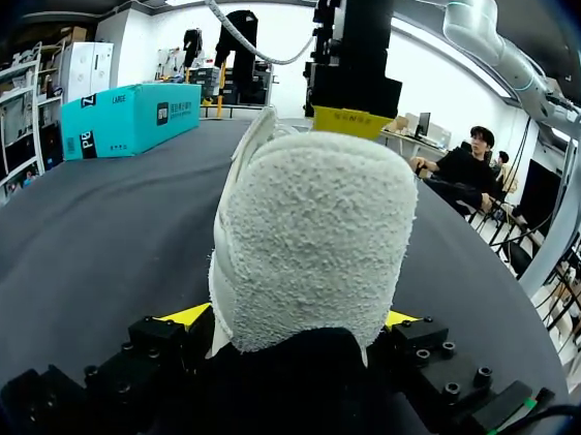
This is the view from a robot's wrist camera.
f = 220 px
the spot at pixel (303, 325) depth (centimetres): 6.5
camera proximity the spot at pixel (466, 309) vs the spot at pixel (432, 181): spot at pixel (466, 309)
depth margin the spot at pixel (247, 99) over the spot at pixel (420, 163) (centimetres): 101.1
